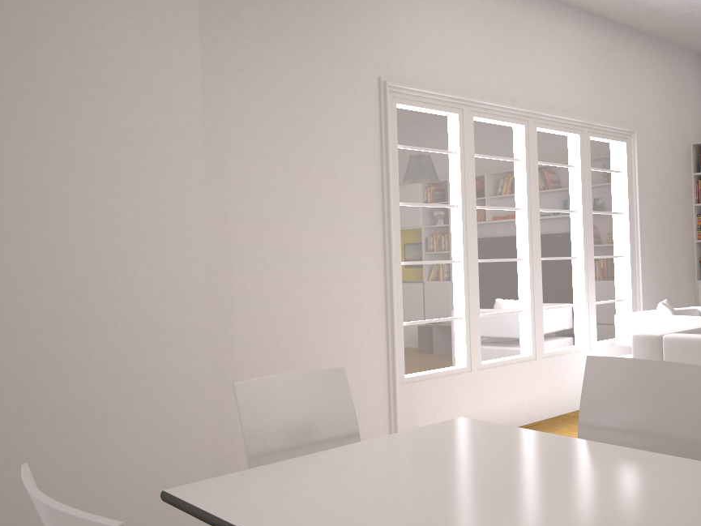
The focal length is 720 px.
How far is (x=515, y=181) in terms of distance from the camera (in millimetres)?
5726

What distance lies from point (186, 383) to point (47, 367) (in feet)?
2.24

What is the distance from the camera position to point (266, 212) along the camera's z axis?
411 cm

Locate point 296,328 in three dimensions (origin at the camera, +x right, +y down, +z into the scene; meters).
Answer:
(-0.32, 0.39, 4.23)

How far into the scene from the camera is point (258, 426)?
236 cm

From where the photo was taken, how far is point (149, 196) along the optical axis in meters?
3.46

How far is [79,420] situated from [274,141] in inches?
73.2

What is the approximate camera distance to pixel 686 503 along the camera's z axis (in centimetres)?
168

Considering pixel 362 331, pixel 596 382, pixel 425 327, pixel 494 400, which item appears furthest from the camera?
pixel 494 400

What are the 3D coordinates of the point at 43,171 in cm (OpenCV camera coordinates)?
(-134, -40, 314)

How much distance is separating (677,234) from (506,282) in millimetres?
2834

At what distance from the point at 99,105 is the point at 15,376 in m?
1.26

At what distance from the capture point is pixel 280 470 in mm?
2052

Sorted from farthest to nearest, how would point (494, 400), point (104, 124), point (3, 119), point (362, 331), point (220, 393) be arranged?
point (494, 400), point (362, 331), point (220, 393), point (104, 124), point (3, 119)

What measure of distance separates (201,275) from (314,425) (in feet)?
4.52

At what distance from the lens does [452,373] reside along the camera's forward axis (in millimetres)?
5128

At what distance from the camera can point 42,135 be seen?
10.3 feet

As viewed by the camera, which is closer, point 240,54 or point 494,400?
point 240,54

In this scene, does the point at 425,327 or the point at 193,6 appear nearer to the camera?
the point at 193,6

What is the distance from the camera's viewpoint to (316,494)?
5.99 feet

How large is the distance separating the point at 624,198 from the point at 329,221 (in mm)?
3660

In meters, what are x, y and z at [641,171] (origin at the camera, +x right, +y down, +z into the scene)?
(2.82, -0.89, 6.96)

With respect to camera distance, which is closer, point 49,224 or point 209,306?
point 49,224
